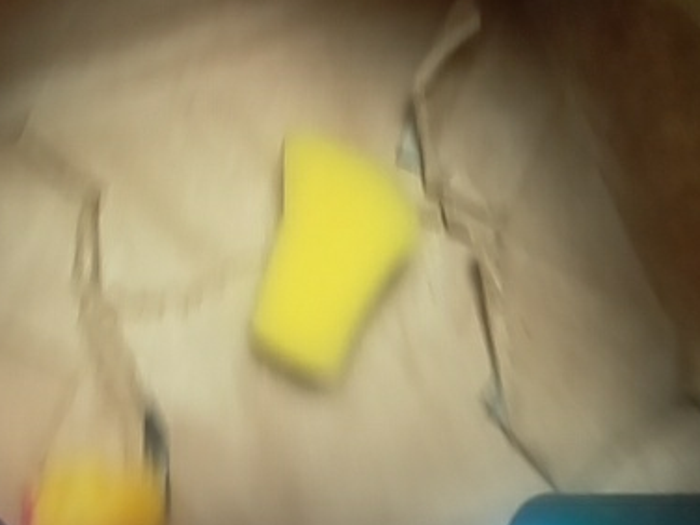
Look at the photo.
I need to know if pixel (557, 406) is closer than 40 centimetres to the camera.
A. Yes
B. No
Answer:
A.
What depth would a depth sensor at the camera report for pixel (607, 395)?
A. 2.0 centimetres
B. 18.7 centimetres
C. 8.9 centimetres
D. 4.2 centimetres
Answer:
B.
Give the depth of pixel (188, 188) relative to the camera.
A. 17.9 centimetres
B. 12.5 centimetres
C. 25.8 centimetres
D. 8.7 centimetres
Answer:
A.
